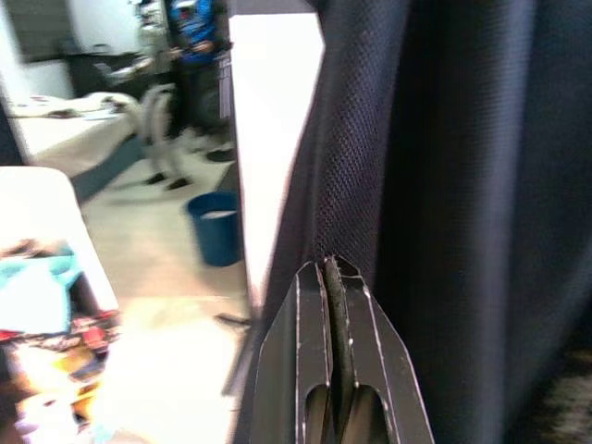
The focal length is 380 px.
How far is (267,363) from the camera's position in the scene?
72 mm

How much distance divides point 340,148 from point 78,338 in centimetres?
74.9

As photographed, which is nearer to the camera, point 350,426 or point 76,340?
point 350,426

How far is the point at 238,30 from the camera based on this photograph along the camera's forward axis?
941mm

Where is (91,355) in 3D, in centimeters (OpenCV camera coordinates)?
(-38.0, 24.9, 68.9)

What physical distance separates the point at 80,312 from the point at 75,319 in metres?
0.038

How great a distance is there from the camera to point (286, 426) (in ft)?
0.213

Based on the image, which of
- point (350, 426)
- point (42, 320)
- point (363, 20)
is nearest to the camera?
point (350, 426)

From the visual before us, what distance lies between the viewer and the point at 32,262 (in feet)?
2.329

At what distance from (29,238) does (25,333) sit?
22.6 cm

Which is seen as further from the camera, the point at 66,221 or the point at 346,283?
the point at 66,221

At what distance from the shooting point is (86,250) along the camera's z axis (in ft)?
2.432

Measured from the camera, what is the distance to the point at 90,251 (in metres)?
0.745

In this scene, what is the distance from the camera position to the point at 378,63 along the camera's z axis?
0.093 meters

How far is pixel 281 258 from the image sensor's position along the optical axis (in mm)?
115

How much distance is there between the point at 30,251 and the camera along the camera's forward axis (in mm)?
737

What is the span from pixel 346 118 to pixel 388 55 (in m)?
0.020

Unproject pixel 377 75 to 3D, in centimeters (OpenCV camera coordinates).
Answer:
(2.0, -3.6, 9.3)

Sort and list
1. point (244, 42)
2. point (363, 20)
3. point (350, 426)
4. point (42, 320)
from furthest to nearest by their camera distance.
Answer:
point (244, 42)
point (42, 320)
point (363, 20)
point (350, 426)

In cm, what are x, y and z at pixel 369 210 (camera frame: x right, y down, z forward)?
(1.9, -0.3, 10.1)

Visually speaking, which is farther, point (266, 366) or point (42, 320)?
point (42, 320)
